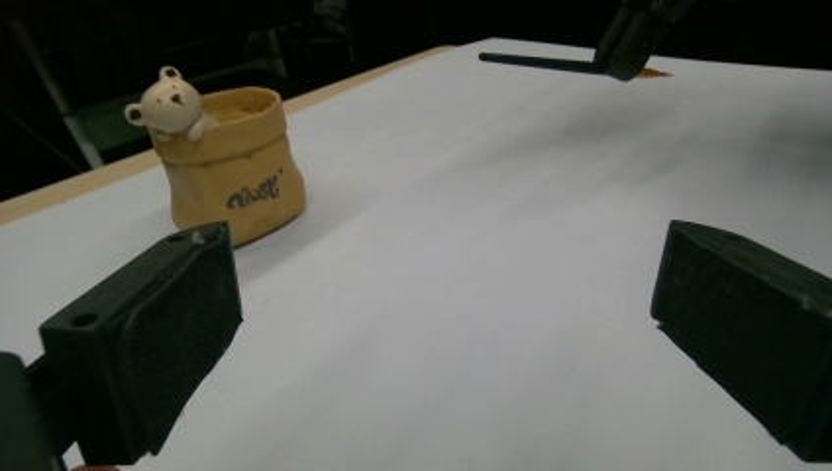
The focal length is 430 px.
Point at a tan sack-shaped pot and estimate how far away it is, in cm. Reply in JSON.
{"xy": [234, 179], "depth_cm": 24.5}
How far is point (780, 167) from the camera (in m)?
0.30
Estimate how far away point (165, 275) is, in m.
0.07
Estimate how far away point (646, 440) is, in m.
0.16
